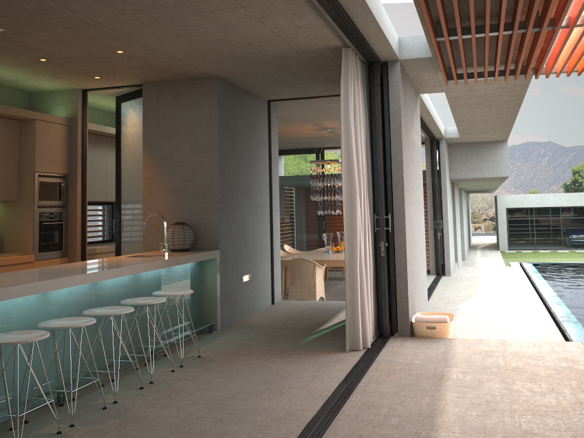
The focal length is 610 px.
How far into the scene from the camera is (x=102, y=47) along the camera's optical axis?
577 centimetres

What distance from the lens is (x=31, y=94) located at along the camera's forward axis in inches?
311

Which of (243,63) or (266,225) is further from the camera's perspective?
(266,225)

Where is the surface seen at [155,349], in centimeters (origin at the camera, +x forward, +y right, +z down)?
(581, -126, 119)

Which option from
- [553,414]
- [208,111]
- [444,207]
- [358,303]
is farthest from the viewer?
[444,207]

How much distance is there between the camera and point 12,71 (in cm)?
674

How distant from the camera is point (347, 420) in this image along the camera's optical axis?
409 centimetres

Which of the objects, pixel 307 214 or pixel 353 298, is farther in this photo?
pixel 307 214

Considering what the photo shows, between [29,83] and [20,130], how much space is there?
0.61m

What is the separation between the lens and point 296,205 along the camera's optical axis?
16307 mm

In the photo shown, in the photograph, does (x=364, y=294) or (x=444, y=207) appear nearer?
(x=364, y=294)

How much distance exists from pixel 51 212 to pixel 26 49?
2289 mm

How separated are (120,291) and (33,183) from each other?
2458 millimetres

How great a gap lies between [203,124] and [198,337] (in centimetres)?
243

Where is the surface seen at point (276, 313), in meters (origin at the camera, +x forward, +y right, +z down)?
(8.13, -0.19, 1.22)

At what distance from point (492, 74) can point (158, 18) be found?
386 cm

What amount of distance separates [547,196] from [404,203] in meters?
25.7

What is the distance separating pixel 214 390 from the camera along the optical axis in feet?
15.7

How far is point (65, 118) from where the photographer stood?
25.2ft

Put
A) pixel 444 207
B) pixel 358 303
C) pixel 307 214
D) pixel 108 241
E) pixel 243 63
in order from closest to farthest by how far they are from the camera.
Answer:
pixel 358 303, pixel 243 63, pixel 108 241, pixel 444 207, pixel 307 214

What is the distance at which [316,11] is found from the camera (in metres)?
4.73

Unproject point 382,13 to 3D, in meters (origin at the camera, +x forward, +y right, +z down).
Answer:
(5.39, 0.83, -1.88)

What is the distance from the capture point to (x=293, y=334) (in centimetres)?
675
